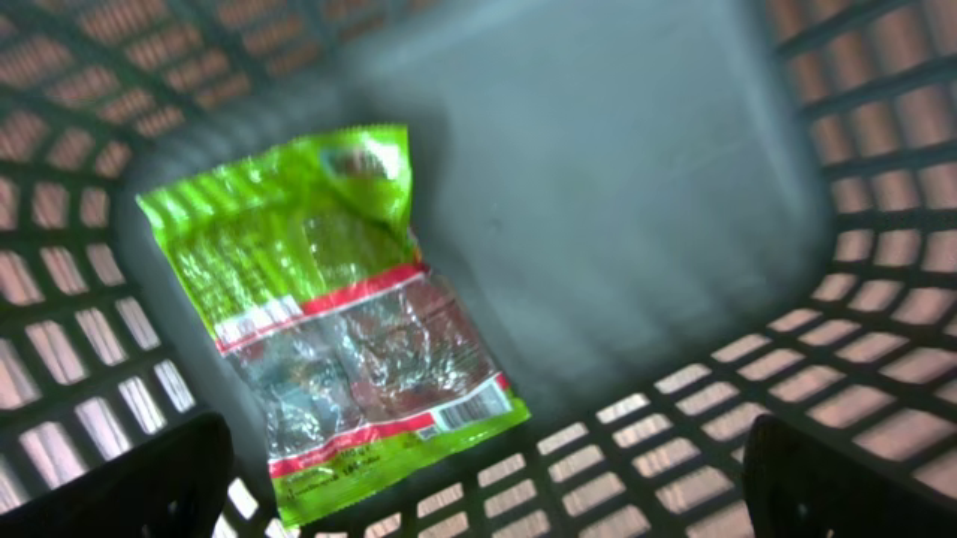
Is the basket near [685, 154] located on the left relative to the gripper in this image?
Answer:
no
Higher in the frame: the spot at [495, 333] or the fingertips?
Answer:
the spot at [495, 333]
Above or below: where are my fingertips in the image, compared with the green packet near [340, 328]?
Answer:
below
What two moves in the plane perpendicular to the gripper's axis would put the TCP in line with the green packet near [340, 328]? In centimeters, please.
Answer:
left: 7 cm / down: 6 cm
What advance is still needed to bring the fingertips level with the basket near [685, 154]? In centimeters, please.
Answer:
20 cm
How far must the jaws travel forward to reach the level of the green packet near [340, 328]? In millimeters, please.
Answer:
130 mm
